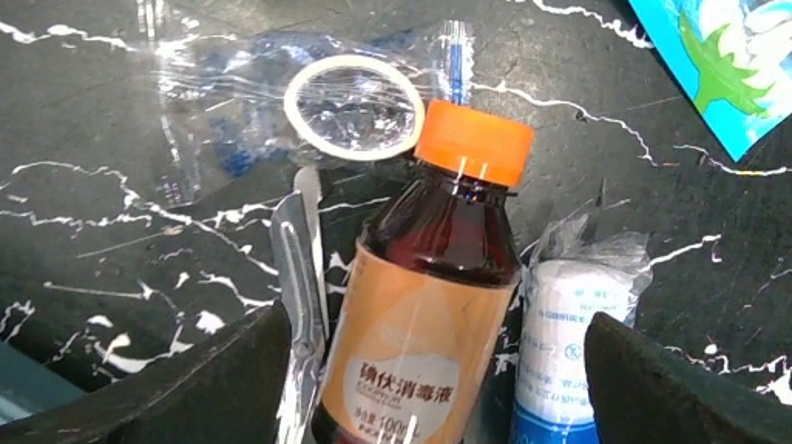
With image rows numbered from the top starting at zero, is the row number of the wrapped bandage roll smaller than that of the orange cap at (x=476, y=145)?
no
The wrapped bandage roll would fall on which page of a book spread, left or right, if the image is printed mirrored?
left
